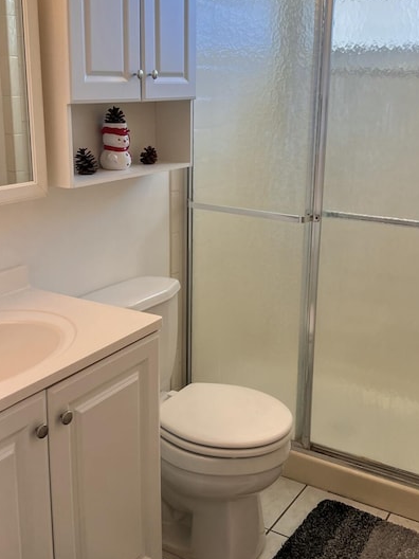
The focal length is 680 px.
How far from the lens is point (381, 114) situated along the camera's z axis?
224 centimetres

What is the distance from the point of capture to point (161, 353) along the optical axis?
2303mm

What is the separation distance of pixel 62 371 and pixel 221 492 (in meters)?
0.79

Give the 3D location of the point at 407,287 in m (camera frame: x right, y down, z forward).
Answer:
(0.68, 0.03, 2.33)

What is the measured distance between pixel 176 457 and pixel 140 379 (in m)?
0.42

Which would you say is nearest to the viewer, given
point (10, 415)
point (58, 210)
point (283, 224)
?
point (10, 415)

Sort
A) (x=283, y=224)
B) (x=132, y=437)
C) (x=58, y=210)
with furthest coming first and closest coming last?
(x=283, y=224)
(x=58, y=210)
(x=132, y=437)

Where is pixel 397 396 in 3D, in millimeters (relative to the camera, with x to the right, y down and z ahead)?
(673, 417, 2452)

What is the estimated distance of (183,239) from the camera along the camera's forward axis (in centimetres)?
274

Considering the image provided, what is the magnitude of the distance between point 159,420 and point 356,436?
0.97m

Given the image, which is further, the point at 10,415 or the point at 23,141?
the point at 23,141

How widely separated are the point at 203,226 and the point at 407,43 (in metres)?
1.04

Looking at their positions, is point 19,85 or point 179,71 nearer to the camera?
point 19,85

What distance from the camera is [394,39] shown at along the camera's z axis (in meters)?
2.16

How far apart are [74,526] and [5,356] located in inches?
17.7

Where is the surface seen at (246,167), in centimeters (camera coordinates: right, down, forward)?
(14, -43, 258)

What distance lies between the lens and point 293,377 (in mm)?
2668

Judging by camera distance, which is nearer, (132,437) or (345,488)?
(132,437)

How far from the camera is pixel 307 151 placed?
242 centimetres

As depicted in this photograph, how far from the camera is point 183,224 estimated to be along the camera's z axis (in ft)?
8.96

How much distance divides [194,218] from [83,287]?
2.14 feet

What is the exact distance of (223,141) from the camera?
8.53 feet

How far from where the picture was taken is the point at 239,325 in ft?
9.00
